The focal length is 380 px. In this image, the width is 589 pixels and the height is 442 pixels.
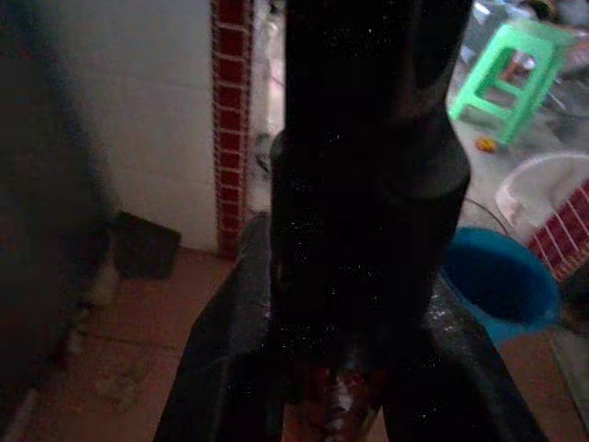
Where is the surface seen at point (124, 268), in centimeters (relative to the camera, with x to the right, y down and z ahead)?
(-43.3, 11.5, 95.1)

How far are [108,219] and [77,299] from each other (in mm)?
207

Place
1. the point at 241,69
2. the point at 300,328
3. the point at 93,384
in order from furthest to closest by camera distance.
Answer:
1. the point at 93,384
2. the point at 241,69
3. the point at 300,328

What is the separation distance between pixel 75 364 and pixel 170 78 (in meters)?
0.636

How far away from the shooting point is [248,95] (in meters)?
0.689

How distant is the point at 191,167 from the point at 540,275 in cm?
82.6

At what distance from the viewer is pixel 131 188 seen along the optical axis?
0.925m

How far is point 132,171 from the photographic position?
884 millimetres

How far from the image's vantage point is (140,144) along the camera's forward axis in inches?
32.24

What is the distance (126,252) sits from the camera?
0.952m

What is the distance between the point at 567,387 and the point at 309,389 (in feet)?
3.830

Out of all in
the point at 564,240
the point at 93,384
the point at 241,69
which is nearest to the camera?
the point at 241,69

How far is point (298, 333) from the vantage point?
2.39 inches

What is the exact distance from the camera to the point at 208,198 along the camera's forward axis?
90.8 cm

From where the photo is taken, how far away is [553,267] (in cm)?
103.4

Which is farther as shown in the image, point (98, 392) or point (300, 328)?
point (98, 392)

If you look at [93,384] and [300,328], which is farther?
[93,384]

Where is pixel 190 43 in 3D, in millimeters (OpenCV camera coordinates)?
(-177, -301, 631)

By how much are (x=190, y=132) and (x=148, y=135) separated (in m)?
0.101

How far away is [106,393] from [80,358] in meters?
0.102

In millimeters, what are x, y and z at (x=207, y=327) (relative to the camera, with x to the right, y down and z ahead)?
(-15, 17, 62)

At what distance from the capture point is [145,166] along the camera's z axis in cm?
86.5
